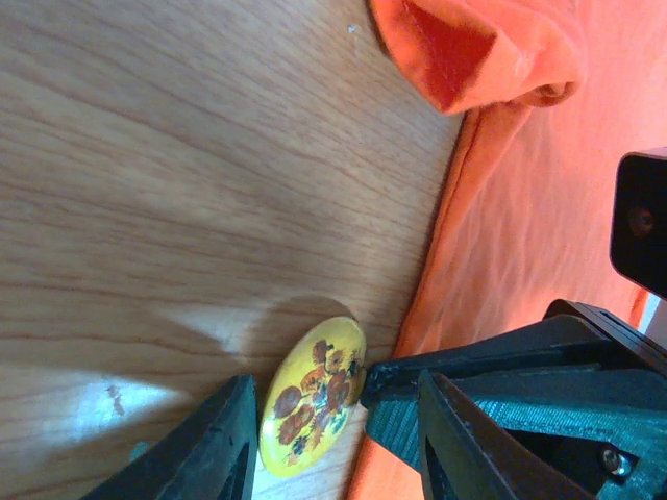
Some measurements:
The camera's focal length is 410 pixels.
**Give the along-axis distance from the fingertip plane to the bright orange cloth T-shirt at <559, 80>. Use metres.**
0.041 m

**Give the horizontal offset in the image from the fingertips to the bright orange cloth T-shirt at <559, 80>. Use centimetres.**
Right by 5.7 cm

